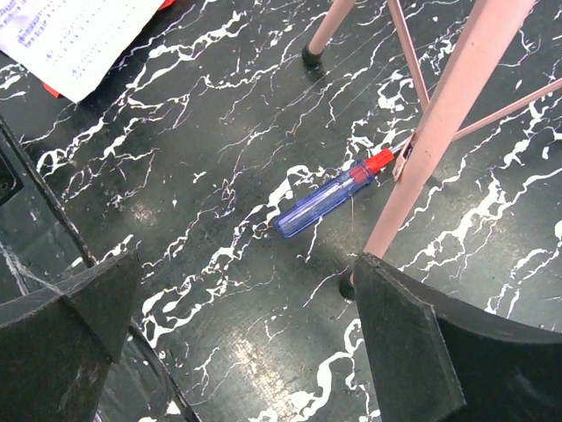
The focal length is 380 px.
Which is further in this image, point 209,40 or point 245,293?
point 209,40

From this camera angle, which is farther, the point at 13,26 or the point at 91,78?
the point at 13,26

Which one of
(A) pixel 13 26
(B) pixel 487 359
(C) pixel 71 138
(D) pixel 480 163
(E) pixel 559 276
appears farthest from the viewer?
(A) pixel 13 26

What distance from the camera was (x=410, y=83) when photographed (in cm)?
37.1

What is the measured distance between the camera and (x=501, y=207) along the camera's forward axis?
33.1 cm

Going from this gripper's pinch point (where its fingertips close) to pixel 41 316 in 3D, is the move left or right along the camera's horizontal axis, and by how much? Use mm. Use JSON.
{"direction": "left", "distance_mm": 38}

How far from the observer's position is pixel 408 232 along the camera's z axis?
1.101ft

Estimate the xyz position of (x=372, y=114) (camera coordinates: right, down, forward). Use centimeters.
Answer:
(8.7, -9.2, 36.8)

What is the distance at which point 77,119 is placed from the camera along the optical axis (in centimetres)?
41.0

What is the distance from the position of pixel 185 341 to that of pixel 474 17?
31.2 cm

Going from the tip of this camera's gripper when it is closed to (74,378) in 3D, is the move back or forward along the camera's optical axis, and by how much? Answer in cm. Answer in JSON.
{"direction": "back", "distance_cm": 5.4}

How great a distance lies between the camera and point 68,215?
382mm

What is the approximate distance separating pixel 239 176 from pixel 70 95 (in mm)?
218

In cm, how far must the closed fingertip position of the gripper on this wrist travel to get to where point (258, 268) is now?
19.8

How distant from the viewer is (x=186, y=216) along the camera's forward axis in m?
0.36

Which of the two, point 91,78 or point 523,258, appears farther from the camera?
point 91,78

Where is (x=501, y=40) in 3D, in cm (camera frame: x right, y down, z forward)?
(7.5, -5.8, 13.2)

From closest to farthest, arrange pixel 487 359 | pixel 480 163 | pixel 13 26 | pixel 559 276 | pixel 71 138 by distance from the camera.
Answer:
pixel 487 359
pixel 559 276
pixel 480 163
pixel 71 138
pixel 13 26

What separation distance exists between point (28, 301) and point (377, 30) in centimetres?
39.7

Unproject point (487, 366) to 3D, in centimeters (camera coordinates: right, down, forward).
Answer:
(3.4, 2.6, 6.4)

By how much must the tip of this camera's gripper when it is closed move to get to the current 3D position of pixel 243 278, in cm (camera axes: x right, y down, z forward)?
(-2.0, 4.2, 19.5)

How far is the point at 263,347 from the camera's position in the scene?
12.84 inches

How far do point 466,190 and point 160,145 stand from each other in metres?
0.29

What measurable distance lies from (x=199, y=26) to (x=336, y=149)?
0.698ft

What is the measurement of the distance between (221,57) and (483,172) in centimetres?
28.2

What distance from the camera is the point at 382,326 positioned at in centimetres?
11.5

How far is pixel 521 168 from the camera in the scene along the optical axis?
0.34m
